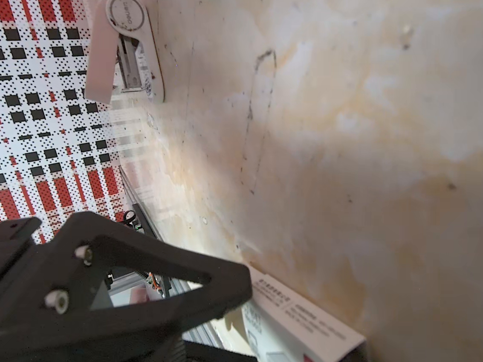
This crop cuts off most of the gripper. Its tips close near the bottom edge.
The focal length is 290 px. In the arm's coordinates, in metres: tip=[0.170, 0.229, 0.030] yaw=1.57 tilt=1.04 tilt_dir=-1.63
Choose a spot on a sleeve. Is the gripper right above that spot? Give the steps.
Sleeve: at (301, 334)
Spot straight below the gripper: (278, 337)
Offset right in the picture ~ 0.009 m
Offset up in the picture ~ 0.009 m
Picture right, in the arm's axes = (cos(yaw), sin(yaw)) = (cos(1.57), sin(1.57)) = (0.001, 1.000)
Picture up, in the arm's axes = (-sin(yaw), cos(yaw)) = (-1.000, 0.001)
Move = offset right * picture right + offset up * picture up = 0.009 * (0.001, 1.000) + 0.009 * (-1.000, 0.001) = (-0.009, 0.009) m
New position = tip + move = (0.170, 0.229) + (-0.009, 0.009) = (0.161, 0.238) m
Distance to move = sqrt((-0.009)**2 + 0.009**2) = 0.013 m
Lined up (within 0.02 m)? 0.013 < 0.02, so yes
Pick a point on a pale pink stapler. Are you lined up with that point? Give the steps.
Pale pink stapler: at (128, 54)
Spot straight below the gripper: (278, 337)
Offset right in the picture ~ -0.170 m
Offset up in the picture ~ 0.084 m
Picture right, in the arm's axes = (cos(yaw), sin(yaw)) = (cos(1.57), sin(1.57)) = (0.001, 1.000)
Picture up, in the arm's axes = (-sin(yaw), cos(yaw)) = (-1.000, 0.001)
Move = offset right * picture right + offset up * picture up = -0.170 * (0.001, 1.000) + 0.084 * (-1.000, 0.001) = (-0.084, -0.170) m
New position = tip + move = (0.170, 0.229) + (-0.084, -0.170) = (0.086, 0.059) m
Distance to move = sqrt((-0.084)**2 + (-0.170)**2) = 0.190 m
Lined up (within 0.02 m)? 0.190 >= 0.02, so no
